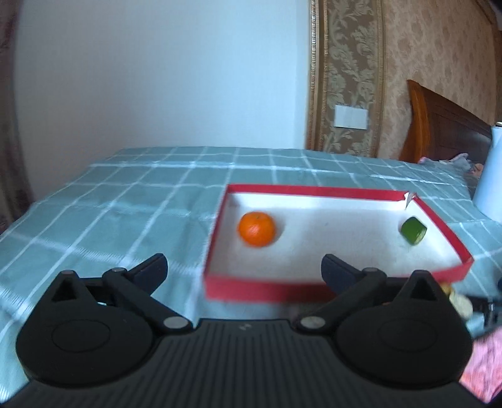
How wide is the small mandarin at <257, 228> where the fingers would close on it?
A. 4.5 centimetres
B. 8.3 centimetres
A. 4.5 centimetres
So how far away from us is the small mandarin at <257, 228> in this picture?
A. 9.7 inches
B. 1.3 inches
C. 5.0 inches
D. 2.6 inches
A. 9.7 inches
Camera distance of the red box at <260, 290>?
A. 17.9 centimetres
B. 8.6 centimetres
A. 17.9 centimetres
